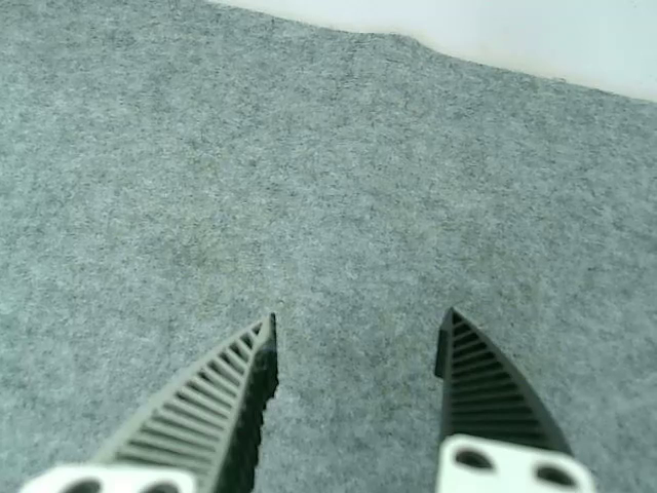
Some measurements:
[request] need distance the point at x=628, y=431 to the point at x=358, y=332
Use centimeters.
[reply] 12.3 centimeters.
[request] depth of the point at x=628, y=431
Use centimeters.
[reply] 19.9 centimeters.
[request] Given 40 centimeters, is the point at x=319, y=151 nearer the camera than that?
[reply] Yes.
